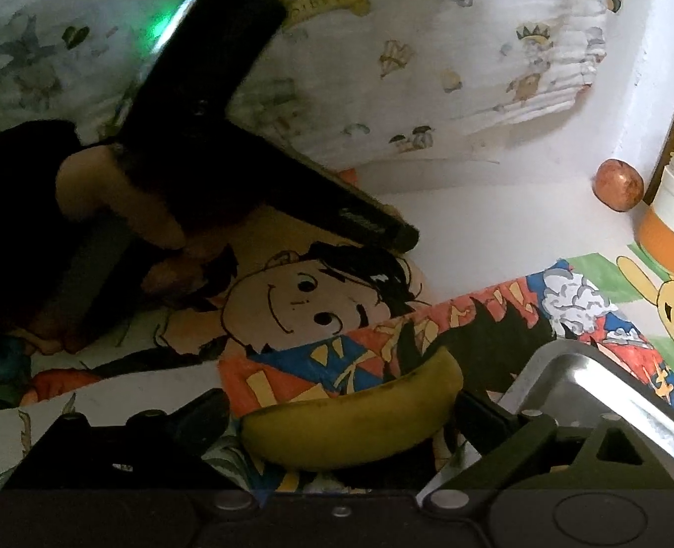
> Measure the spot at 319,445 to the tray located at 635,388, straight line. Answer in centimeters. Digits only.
18
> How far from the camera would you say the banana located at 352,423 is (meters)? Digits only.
0.13
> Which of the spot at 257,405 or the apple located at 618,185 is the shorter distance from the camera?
spot at 257,405
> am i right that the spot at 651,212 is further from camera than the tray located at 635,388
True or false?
true
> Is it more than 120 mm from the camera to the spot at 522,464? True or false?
false
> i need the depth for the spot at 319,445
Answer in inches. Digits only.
5
